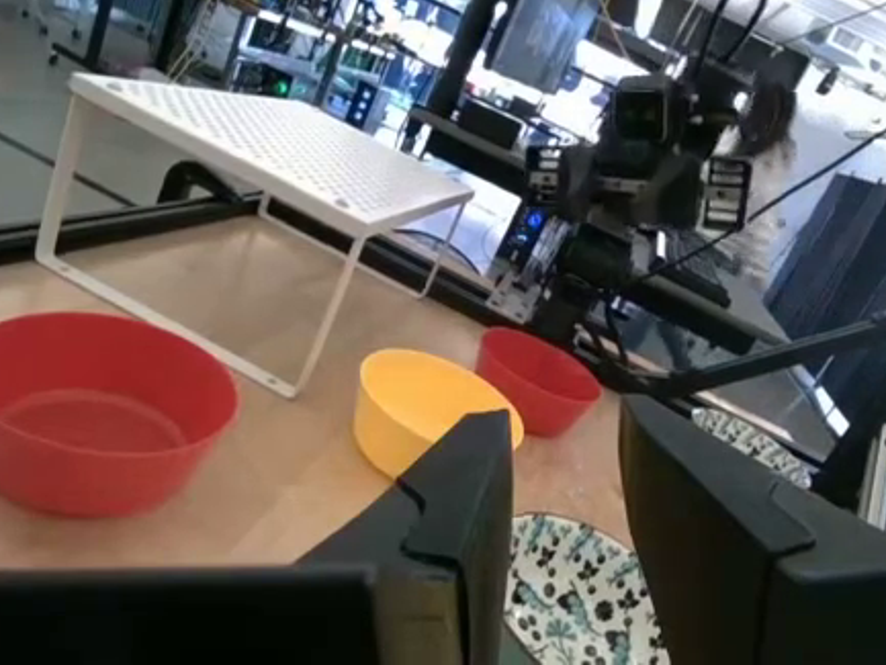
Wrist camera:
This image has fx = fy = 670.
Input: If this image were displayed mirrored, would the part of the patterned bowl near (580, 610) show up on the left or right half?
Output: left
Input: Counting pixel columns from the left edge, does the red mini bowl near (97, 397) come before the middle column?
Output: yes
